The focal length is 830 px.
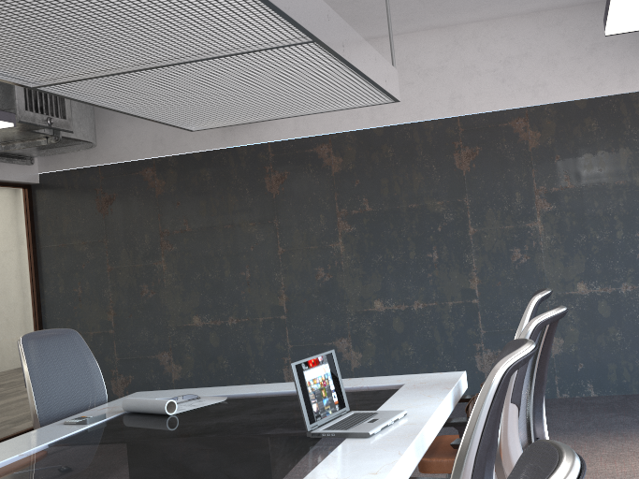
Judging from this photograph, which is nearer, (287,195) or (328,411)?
(328,411)

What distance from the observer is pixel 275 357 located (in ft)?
25.7

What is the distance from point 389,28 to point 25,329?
5.21m

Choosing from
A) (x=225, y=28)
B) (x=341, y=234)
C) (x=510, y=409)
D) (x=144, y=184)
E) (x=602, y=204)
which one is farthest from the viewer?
(x=144, y=184)

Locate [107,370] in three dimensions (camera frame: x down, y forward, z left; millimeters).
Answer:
(1292, 8350, 2088)

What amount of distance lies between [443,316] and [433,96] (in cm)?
197

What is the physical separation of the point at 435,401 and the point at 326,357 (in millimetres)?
535

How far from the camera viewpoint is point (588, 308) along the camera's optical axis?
701 cm

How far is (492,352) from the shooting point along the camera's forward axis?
7250 mm

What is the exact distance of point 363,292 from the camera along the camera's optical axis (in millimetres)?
7587

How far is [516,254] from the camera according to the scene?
718cm

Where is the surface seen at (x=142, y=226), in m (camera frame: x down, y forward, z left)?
(-0.13, 8.23, 1.73)

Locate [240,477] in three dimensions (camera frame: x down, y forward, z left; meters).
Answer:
(0.75, 2.67, 0.25)

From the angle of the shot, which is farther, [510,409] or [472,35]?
[472,35]

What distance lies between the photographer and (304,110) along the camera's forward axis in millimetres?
5067

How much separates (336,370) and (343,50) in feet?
4.67

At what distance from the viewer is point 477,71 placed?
7260mm

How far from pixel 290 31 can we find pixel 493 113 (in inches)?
169

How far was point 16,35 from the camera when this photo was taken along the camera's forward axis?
3005mm

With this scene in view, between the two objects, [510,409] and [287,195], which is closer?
[510,409]

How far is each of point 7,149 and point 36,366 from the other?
341 cm

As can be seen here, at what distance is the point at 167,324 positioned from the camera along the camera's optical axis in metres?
8.16

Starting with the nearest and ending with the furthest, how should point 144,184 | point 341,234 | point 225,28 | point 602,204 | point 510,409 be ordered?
point 510,409, point 225,28, point 602,204, point 341,234, point 144,184
